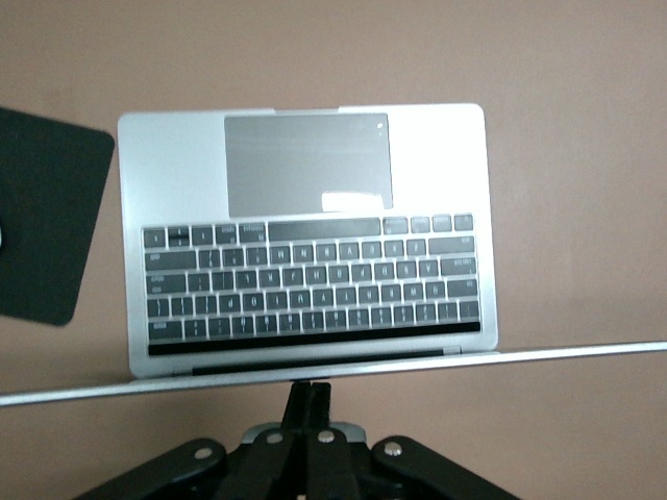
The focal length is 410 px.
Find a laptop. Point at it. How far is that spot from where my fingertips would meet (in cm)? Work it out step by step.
Where the fingertips would meet: at (311, 407), depth ~ 16.4 cm
Laptop: at (311, 239), depth ~ 33.2 cm
Forward = object depth - fingertip depth = 33.2 - 16.4 = 16.8 cm
Right of the fingertips ~ -1.1 cm
Down from the fingertips ~ -7.5 cm
Total distance = sqrt(forward**2 + right**2 + down**2) = sqrt(16.8**2 + (-1.1)**2 + (-7.5)**2) = 18.4 cm
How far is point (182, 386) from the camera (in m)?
0.297
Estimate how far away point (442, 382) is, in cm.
34.4
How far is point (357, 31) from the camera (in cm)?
34.5
